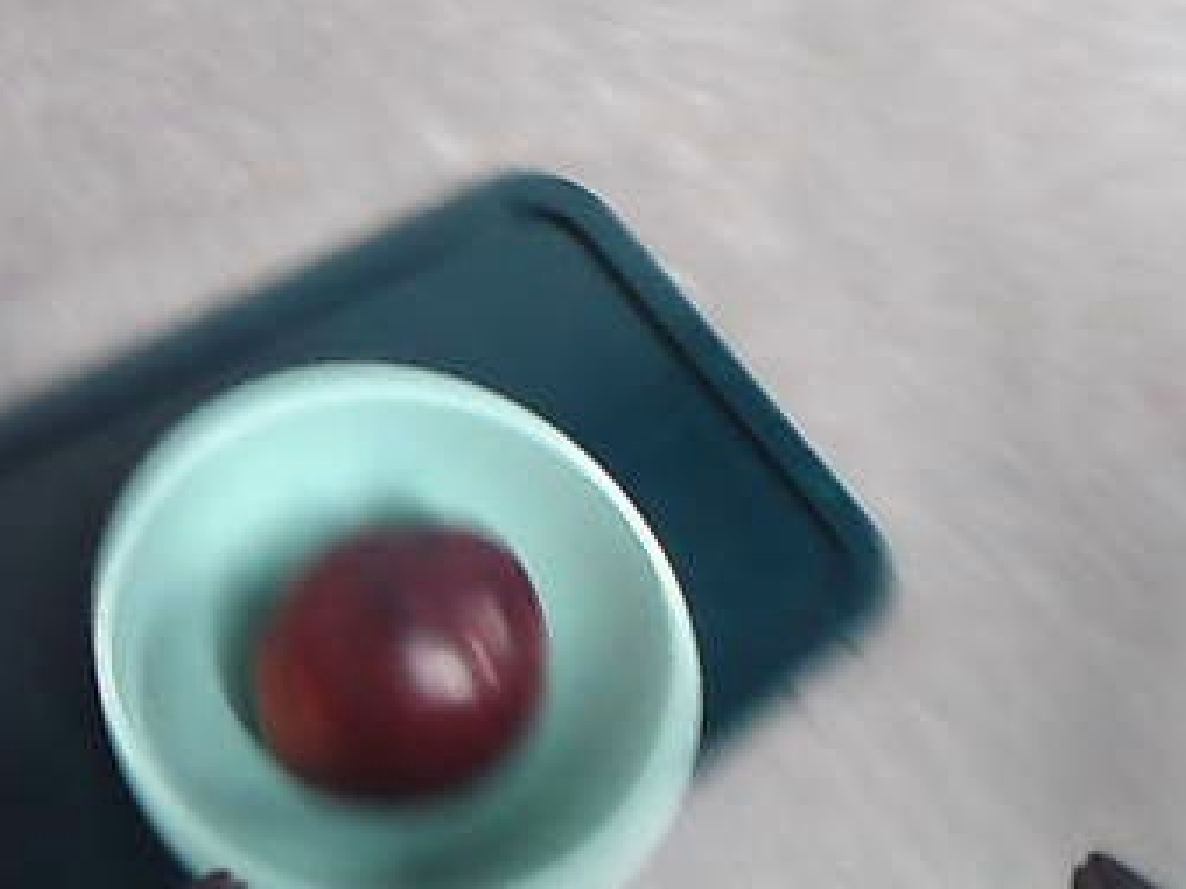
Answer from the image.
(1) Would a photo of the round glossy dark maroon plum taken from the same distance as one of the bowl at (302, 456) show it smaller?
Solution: yes
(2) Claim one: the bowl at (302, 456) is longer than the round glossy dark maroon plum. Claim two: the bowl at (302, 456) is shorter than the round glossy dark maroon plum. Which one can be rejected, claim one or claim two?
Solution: claim two
